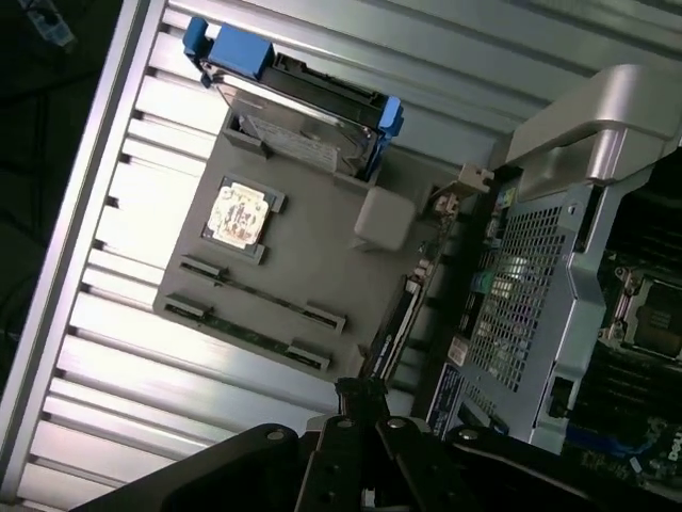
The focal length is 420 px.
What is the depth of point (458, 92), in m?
0.373
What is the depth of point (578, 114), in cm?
22.6
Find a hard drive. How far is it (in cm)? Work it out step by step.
Location: (313, 117)
Edge pixels: (190, 60), (385, 147)
Apparent size = √((385 − 190)² + (147 − 60)²) = 214 px
Actual size ≈ 11.5 cm
Distance = focal length × actual size / apparent size = 420 × 11.5 / 214 = 22.6 cm
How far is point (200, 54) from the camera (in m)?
0.213
